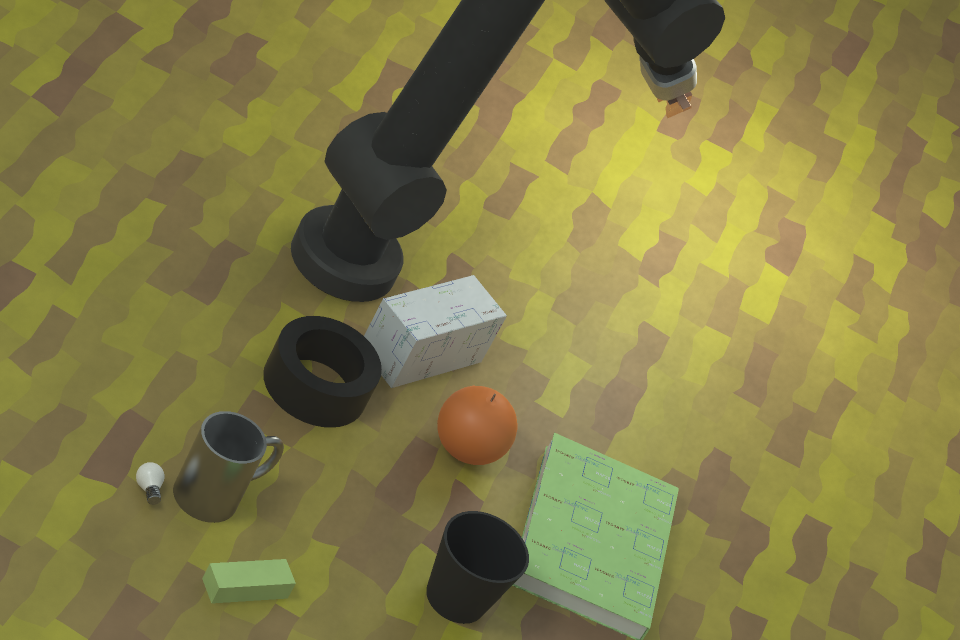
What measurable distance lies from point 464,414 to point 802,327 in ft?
1.980

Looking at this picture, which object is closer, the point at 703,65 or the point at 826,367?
the point at 826,367

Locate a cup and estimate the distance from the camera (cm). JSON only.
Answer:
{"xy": [475, 566], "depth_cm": 272.6}

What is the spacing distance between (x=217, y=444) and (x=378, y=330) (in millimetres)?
287

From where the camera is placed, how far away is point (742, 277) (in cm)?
327.4

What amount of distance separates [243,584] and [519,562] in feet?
0.926

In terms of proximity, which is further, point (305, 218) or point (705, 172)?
point (705, 172)

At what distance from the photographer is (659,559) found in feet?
9.302

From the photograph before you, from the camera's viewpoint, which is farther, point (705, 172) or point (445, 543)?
point (705, 172)

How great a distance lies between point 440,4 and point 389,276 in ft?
1.917

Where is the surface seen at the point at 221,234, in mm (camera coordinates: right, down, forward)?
(-283, -94, 2964)

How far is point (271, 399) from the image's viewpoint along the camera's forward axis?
9.230 feet

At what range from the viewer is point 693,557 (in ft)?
9.489

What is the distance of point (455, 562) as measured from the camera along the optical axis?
2.632m

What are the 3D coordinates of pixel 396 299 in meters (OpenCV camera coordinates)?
(-0.089, -0.022, 2.880)

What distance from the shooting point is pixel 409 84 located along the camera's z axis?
2847 millimetres

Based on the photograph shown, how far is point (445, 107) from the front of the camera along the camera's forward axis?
9.275ft

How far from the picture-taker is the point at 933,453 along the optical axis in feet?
10.424
